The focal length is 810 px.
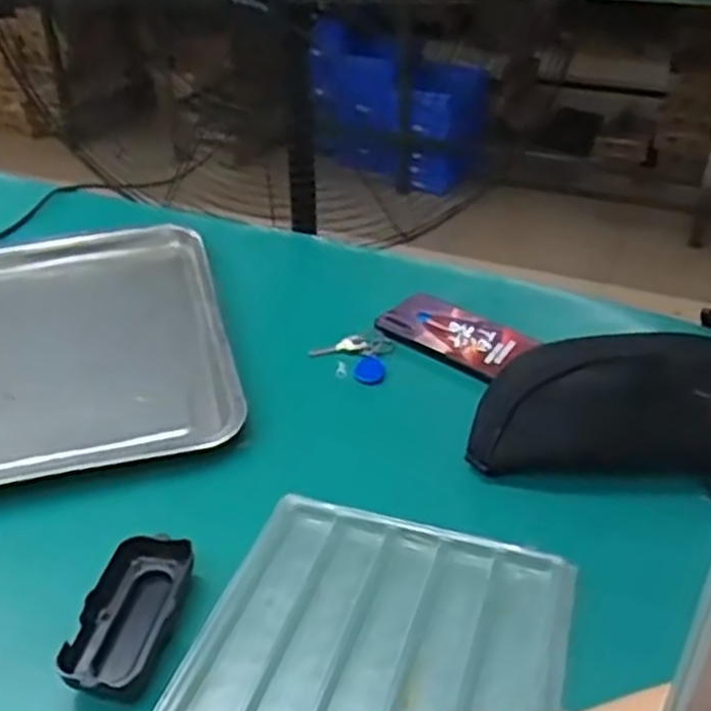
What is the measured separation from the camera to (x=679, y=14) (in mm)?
2224

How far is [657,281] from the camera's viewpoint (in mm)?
2301

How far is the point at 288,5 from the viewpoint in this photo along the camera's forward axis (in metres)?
0.811

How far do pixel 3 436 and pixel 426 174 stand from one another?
2.415 m

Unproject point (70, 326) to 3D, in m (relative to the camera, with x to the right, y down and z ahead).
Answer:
(-0.285, -0.029, 0.812)

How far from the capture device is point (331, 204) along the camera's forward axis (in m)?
1.878

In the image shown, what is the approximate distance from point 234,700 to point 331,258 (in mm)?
537

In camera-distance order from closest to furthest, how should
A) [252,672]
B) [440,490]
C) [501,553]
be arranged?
[252,672] < [501,553] < [440,490]

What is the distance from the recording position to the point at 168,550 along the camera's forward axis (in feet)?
1.753

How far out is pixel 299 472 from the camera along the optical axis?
633 mm

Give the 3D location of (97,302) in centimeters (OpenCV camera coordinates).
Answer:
(-26.8, -5.5, 84.5)

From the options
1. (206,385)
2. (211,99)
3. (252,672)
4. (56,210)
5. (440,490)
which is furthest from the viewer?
(211,99)

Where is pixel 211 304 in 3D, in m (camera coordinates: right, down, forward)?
(-0.140, -0.049, 0.789)

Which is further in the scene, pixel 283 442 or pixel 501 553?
pixel 283 442

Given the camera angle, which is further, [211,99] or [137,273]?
[211,99]

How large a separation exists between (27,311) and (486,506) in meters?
0.506

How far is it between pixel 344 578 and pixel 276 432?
16.1 centimetres

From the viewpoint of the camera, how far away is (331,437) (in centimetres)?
65.8

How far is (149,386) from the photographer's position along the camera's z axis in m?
0.716

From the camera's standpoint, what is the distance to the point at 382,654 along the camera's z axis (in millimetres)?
496

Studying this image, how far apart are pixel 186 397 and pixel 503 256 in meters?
1.912

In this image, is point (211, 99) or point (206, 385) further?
point (211, 99)
